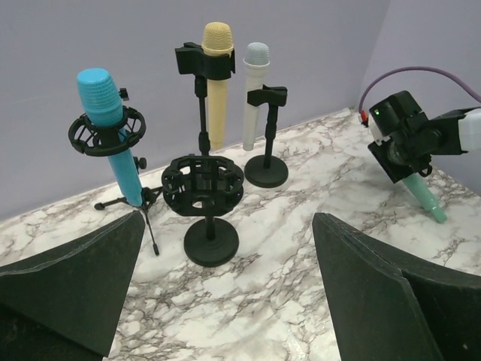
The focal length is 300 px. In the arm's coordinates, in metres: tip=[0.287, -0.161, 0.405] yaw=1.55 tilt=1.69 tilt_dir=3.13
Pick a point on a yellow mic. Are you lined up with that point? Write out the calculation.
Yellow mic: at (216, 108)
Going straight down, the gripper lands: below the image
Gap right in the image: about -0.036 m
Gap up in the image: about 0.387 m
Image right, in the arm's axes = (cos(yaw), sin(yaw)) = (cos(1.55), sin(1.55)) = (0.021, 1.000)
Image up, in the arm's axes = (-sin(yaw), cos(yaw)) = (-1.000, 0.021)
Move = gap right * image right + gap up * image up = -0.036 * (0.021, 1.000) + 0.387 * (-1.000, 0.021) = (-0.388, -0.028) m
Goal = tip + move = (0.287, -0.161) + (-0.388, -0.028) = (-0.101, -0.189) m
Distance to move = sqrt((-0.388)^2 + (-0.028)^2) = 0.389 m
Lined up (within 0.02 m)? 0.389 >= 0.02, so no
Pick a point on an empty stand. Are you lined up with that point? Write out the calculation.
Empty stand: at (202, 184)
Going straight down, the gripper lands: below the image
Gap right in the image: about -0.044 m
Gap up in the image: about 0.201 m
Image right, in the arm's axes = (cos(yaw), sin(yaw)) = (cos(1.55), sin(1.55)) = (0.021, 1.000)
Image up, in the arm's axes = (-sin(yaw), cos(yaw)) = (-1.000, 0.021)
Move = gap right * image right + gap up * image up = -0.044 * (0.021, 1.000) + 0.201 * (-1.000, 0.021) = (-0.202, -0.040) m
Goal = tip + move = (0.287, -0.161) + (-0.202, -0.040) = (0.085, -0.201) m
Distance to move = sqrt((-0.202)^2 + (-0.040)^2) = 0.206 m
Lined up (within 0.02 m)? 0.206 >= 0.02, so no
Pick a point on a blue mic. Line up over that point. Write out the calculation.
Blue mic: at (105, 105)
Going straight down, the gripper lands: below the image
Gap right in the image: about -0.156 m
Gap up in the image: about 0.224 m
Image right, in the arm's axes = (cos(yaw), sin(yaw)) = (cos(1.55), sin(1.55)) = (0.021, 1.000)
Image up, in the arm's axes = (-sin(yaw), cos(yaw)) = (-1.000, 0.021)
Move = gap right * image right + gap up * image up = -0.156 * (0.021, 1.000) + 0.224 * (-1.000, 0.021) = (-0.227, -0.151) m
Goal = tip + move = (0.287, -0.161) + (-0.227, -0.151) = (0.060, -0.312) m
Distance to move = sqrt((-0.227)^2 + (-0.151)^2) = 0.273 m
Lined up already (within 0.02 m)? 0.273 >= 0.02, so no
